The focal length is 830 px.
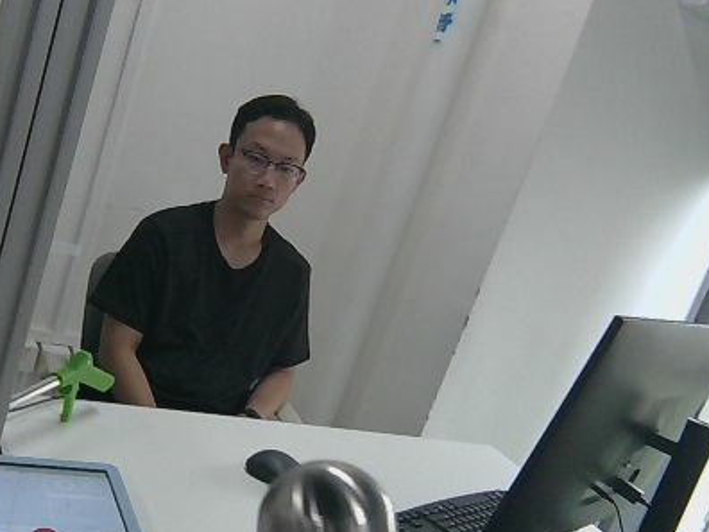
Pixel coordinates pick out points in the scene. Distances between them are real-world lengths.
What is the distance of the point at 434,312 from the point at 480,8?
0.92 m

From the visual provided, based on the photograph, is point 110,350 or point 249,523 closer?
point 249,523

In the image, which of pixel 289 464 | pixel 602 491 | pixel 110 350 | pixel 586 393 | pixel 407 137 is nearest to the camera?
pixel 586 393

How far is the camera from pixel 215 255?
181.8cm

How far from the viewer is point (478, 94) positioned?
2494 mm

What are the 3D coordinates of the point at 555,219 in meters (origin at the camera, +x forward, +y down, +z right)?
(2.371, -0.126, 0.550)

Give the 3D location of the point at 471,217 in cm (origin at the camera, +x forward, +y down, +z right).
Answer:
(241.5, -13.5, 32.9)

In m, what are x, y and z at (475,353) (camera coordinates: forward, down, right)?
(2.382, 0.249, 0.339)

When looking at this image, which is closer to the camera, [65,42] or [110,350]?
[65,42]

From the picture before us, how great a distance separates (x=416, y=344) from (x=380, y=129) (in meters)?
0.75

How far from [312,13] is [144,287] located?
1.21 meters

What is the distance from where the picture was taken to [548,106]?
225.8 cm

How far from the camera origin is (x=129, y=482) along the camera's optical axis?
1.12 meters

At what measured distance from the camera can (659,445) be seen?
1.11 meters

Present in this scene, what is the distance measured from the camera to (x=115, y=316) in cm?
176.3

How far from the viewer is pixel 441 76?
265.1 centimetres

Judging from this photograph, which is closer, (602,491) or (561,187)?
(602,491)

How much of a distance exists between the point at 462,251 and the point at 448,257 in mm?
58

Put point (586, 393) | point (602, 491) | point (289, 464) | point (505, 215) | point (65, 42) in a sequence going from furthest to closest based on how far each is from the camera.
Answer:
1. point (505, 215)
2. point (289, 464)
3. point (602, 491)
4. point (586, 393)
5. point (65, 42)

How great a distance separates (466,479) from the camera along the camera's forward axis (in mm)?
1572

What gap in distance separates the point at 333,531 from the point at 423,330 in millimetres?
2376

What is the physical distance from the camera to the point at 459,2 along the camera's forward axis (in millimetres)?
2658

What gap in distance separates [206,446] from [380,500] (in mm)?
1248
